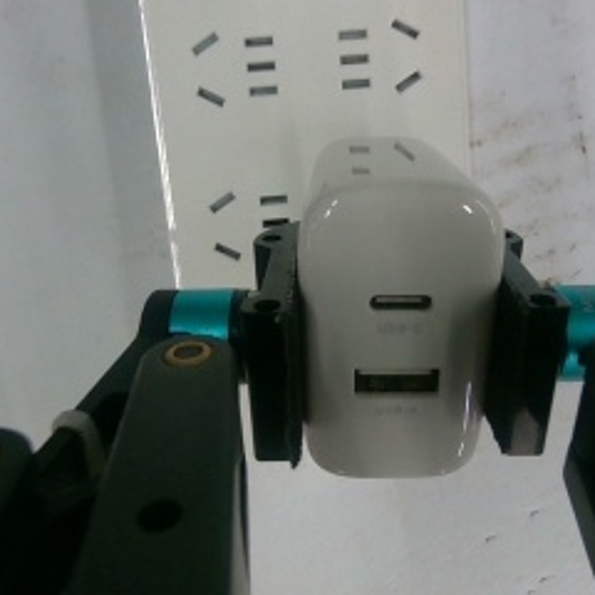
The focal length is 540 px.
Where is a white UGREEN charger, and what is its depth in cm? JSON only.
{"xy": [400, 254], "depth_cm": 8.8}
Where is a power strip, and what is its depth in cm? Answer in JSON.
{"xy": [286, 75], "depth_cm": 14.5}
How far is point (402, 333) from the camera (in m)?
0.09
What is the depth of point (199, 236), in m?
0.15
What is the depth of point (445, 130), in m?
0.15
